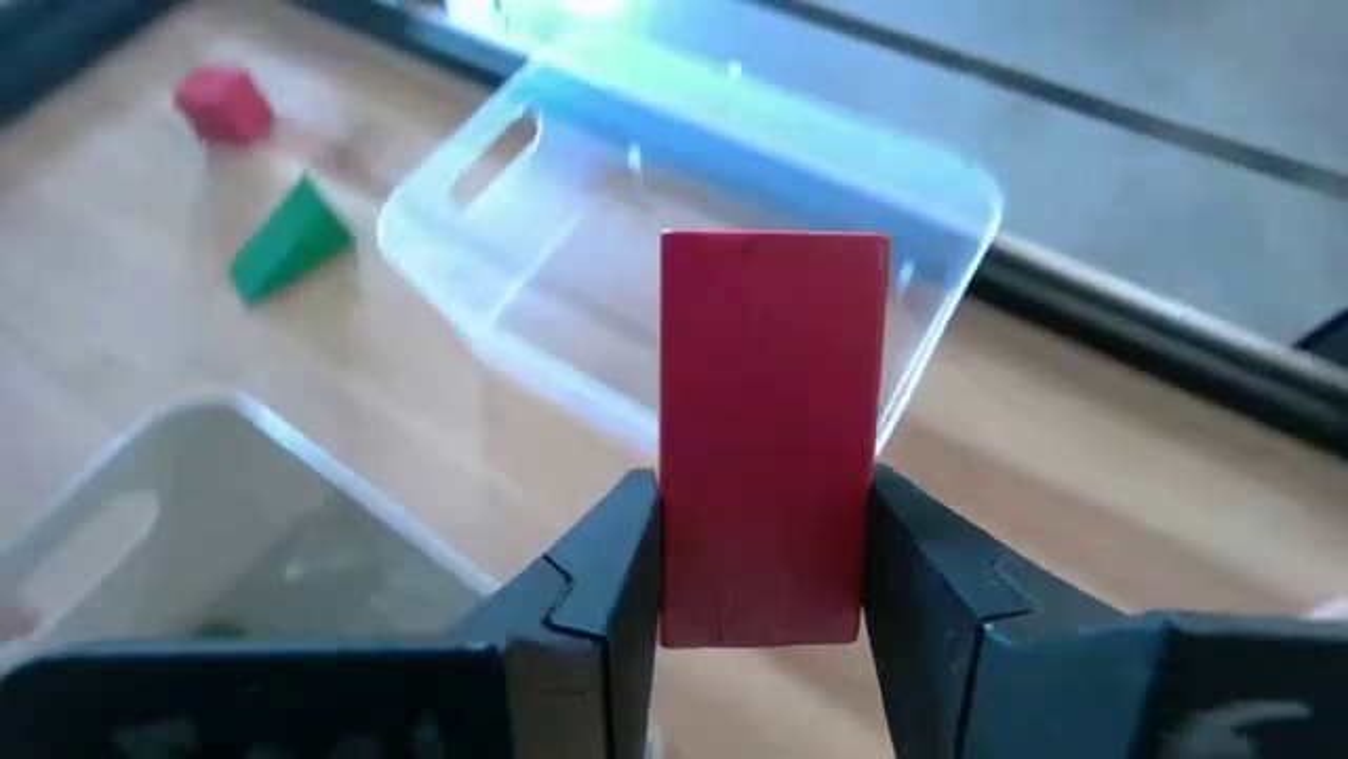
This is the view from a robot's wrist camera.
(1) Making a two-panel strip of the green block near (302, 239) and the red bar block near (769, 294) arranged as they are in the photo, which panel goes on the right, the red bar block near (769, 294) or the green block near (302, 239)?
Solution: the red bar block
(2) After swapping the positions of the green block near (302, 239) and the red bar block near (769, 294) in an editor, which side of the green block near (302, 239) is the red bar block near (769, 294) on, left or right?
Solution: left
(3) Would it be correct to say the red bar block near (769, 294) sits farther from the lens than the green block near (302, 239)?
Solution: no
